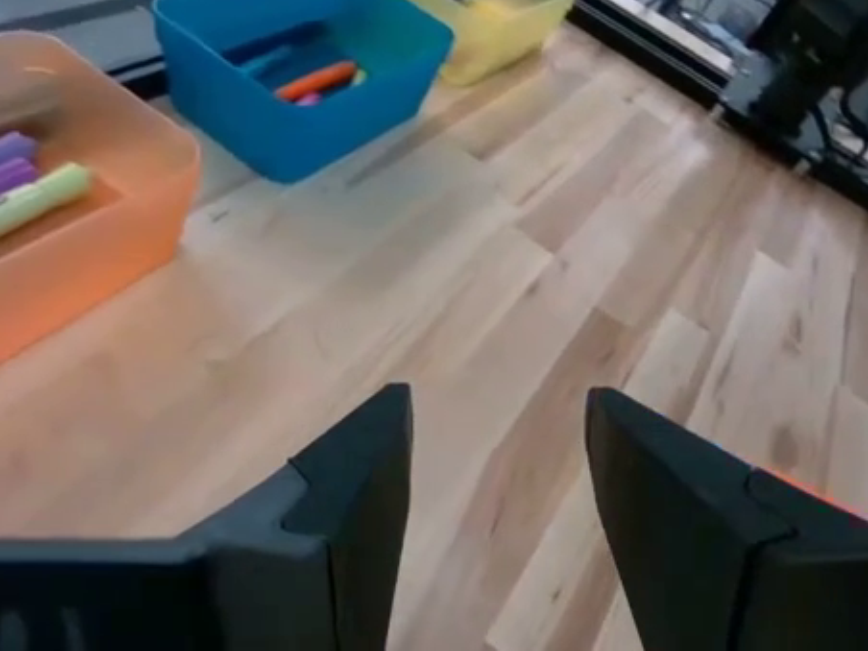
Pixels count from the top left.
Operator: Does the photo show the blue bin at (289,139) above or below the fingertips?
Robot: The blue bin at (289,139) appears above the fingertips in the photo.
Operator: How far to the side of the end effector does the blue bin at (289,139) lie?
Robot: About 11.0cm left, I think.
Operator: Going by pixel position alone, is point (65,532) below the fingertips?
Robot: Yes.
